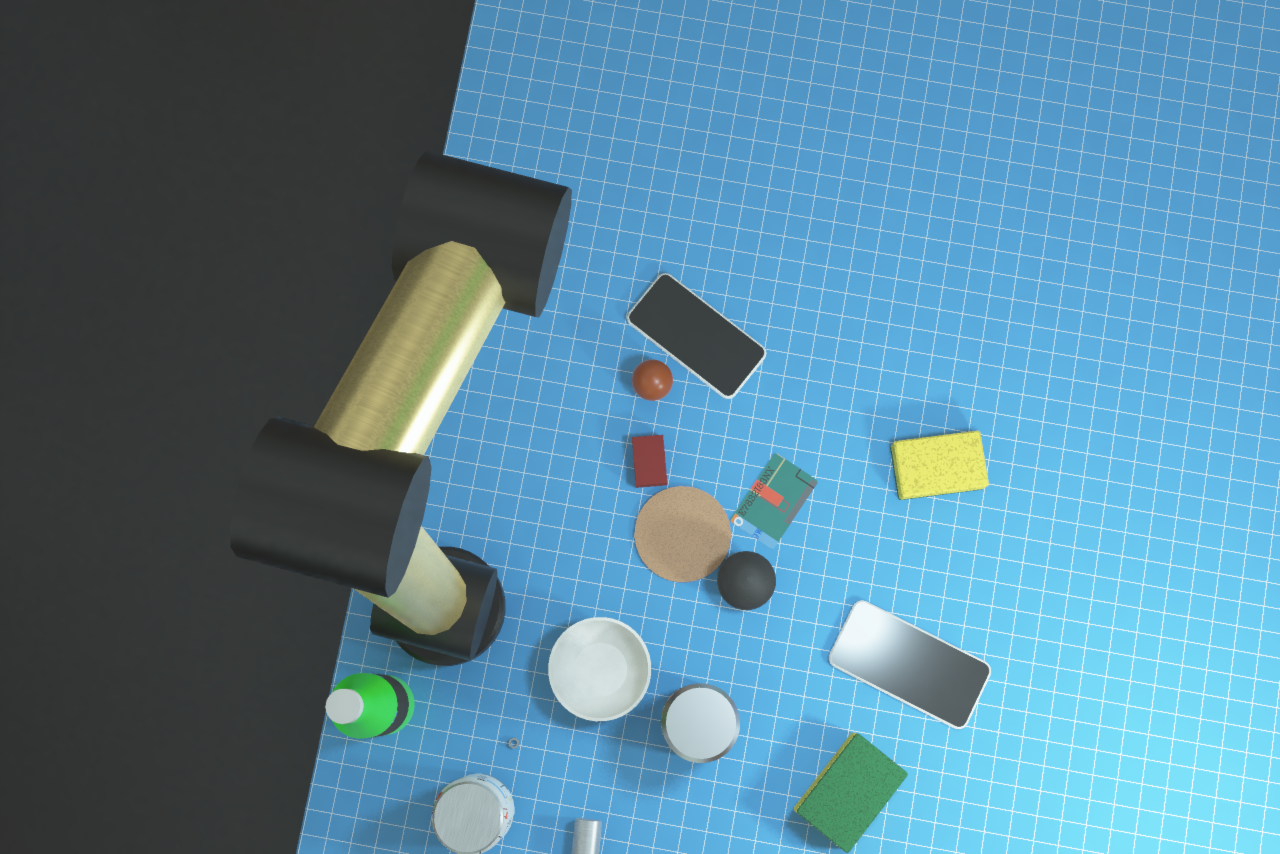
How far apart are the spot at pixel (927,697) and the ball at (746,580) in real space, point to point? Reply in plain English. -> From the spot at pixel (927,697) to the ball at (746,580) it is 0.7 ft.
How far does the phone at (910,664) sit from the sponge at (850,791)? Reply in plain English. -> A straight line from the sponge at (850,791) to the phone at (910,664) would be 0.5 ft long.
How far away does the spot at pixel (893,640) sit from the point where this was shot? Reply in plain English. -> Along the camera's viewing axis, the spot at pixel (893,640) is 5.4 ft out.
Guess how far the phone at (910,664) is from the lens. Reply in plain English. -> From the viewpoint of this photo, the phone at (910,664) is 5.4 ft away.
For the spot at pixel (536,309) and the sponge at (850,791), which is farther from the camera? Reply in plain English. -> Of the two, the spot at pixel (536,309) and the sponge at (850,791), the farther is the sponge at (850,791).
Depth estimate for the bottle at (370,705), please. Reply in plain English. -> The range from the camera to the bottle at (370,705) is 4.8 ft.
